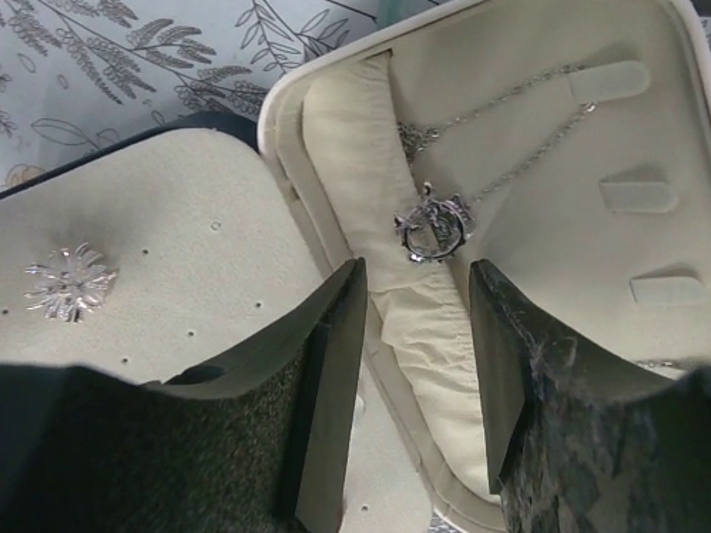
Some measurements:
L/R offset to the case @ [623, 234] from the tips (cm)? right by 4.8cm
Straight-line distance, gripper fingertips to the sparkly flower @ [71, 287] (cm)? ~9.1cm
